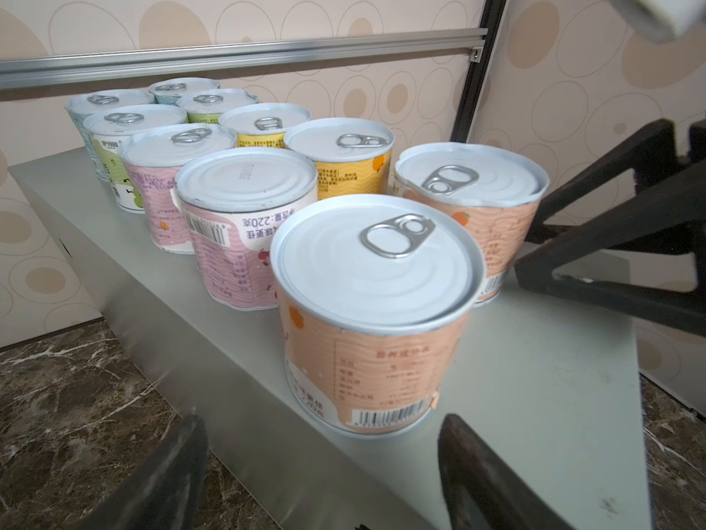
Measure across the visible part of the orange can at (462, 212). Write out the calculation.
Real size ≈ 7.1 cm
Edges: (394, 180), (523, 241)
Size in pixels = √((523 - 394)² + (241 - 180)²) = 143 px
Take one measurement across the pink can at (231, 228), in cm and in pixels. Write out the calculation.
Real size ≈ 8.7 cm
Edges: (208, 291), (261, 147)
Size in pixels = √((261 - 208)² + (291 - 147)²) = 153 px
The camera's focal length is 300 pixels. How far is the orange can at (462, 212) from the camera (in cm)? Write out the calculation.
Distance = focal length · real size / size in pixels = 300 · 7.1 / 143 = 14.9 cm
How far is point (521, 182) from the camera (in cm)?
14.6
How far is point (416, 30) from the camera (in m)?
0.625
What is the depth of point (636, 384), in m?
0.134
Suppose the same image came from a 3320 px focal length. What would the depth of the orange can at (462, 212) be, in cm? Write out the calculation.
Distance = focal length · real size / size in pixels = 3320 · 7.1 / 143 = 164.8 cm
